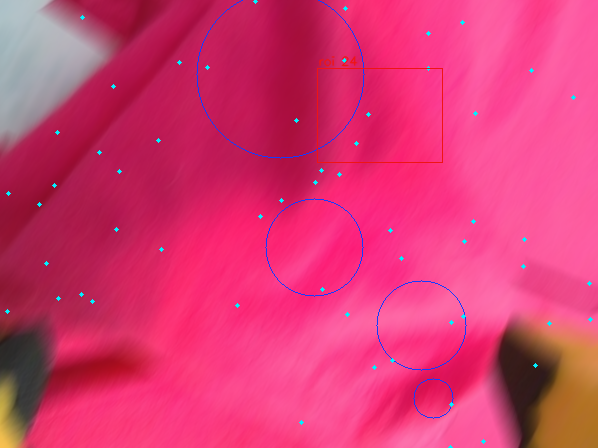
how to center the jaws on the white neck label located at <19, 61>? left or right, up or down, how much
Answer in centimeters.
4.8 centimetres to the left and 5.3 centimetres up to line up with the white neck label located at <19, 61>.
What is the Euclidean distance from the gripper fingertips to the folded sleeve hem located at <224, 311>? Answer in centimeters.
Estimated at 2.3 centimetres.
